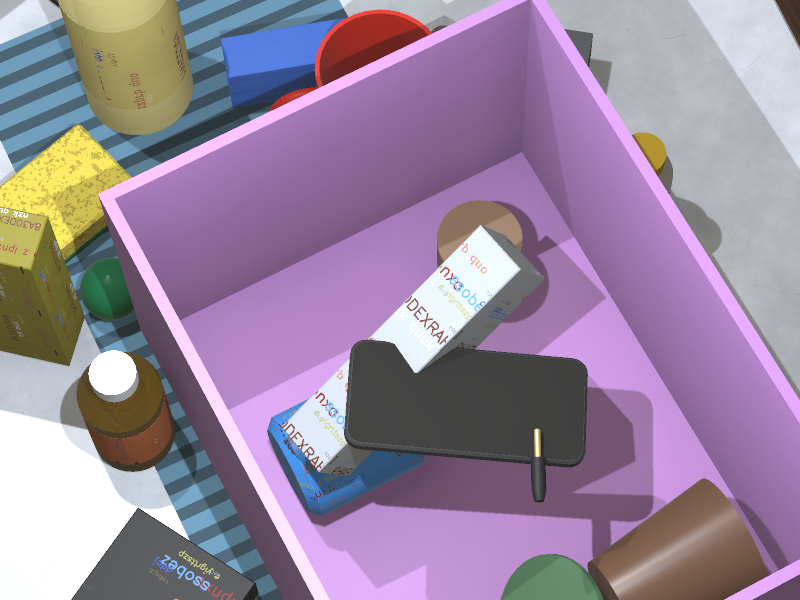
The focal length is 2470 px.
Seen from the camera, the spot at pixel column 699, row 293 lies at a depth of 4.9ft.
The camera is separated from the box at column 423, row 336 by 4.9ft.
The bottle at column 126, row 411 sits 5.1ft from the camera.
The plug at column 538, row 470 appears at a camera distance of 4.8ft.
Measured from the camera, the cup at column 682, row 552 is 5.0ft away.
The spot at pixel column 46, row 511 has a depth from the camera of 5.4ft.
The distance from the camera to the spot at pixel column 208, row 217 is 5.1ft.
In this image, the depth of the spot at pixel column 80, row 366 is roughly 5.5ft.
